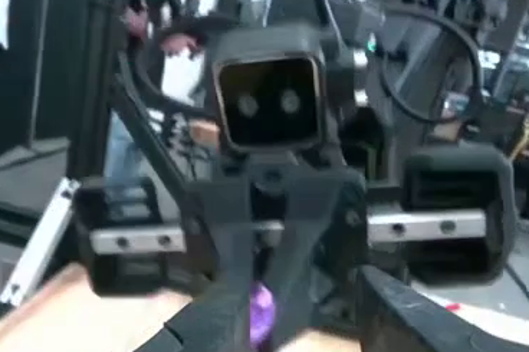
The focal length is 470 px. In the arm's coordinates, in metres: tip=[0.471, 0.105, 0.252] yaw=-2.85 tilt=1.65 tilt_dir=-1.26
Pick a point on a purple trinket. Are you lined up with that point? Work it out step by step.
Purple trinket: pixel (262, 311)
Going straight down, the gripper lands: below the picture
Error right in the picture ≈ -0.010 m
Error up in the picture ≈ 0.015 m
Picture right, in the arm's axes = (cos(yaw), sin(yaw)) = (cos(-2.85), sin(-2.85)) = (-0.958, -0.287)
Picture up, in the arm's axes = (-sin(yaw), cos(yaw)) = (0.287, -0.958)
Move = error right · picture right + error up · picture up = -0.010 · (-0.958, -0.287) + 0.015 · (0.287, -0.958) = (0.014, -0.011) m
Target = tip + move = (0.471, 0.105) + (0.014, -0.011) = (0.485, 0.094) m
Distance to move = √(0.014² + (-0.011)²) = 0.018 m
Lined up (within 0.02 m)? 0.018 < 0.02, so yes
